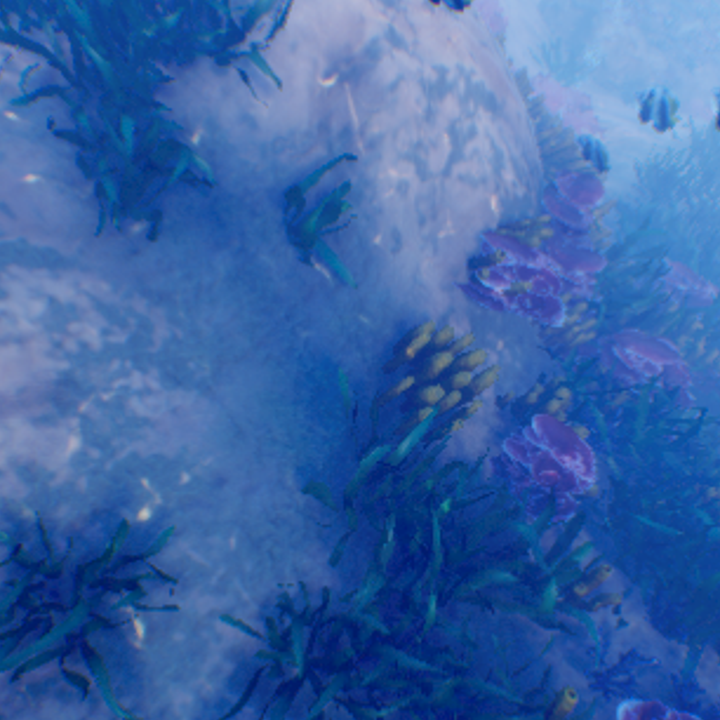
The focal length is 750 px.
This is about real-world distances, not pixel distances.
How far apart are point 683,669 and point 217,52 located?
24.6 feet

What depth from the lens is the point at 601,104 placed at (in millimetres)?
21035

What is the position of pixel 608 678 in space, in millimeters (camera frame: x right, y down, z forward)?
(2377, 3040, 6698)

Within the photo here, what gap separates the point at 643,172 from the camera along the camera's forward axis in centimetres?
1664

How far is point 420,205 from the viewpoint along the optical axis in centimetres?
856

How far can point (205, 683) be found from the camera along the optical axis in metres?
5.53

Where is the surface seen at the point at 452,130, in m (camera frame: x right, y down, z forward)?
(1.10, -2.55, 8.84)

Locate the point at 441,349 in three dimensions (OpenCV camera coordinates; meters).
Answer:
(0.88, -0.08, 7.84)

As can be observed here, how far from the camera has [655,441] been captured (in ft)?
30.5

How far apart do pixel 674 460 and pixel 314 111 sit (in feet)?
19.4

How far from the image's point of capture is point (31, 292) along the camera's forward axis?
249 inches

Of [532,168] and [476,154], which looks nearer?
[476,154]

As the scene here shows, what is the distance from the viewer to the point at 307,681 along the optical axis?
5837 millimetres

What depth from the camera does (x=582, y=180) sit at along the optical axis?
1010cm

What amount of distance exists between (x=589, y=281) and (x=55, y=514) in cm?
706

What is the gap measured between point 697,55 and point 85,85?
68.2 ft

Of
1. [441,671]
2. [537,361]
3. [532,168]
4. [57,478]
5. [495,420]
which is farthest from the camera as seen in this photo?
[532,168]

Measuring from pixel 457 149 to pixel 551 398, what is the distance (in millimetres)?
3040

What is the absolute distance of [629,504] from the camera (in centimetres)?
852

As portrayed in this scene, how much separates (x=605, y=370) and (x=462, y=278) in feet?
8.56

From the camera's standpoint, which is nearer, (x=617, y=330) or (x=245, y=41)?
(x=245, y=41)

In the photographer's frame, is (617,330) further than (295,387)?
Yes

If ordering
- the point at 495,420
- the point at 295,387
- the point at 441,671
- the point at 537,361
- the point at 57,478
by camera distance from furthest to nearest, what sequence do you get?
1. the point at 537,361
2. the point at 495,420
3. the point at 295,387
4. the point at 441,671
5. the point at 57,478
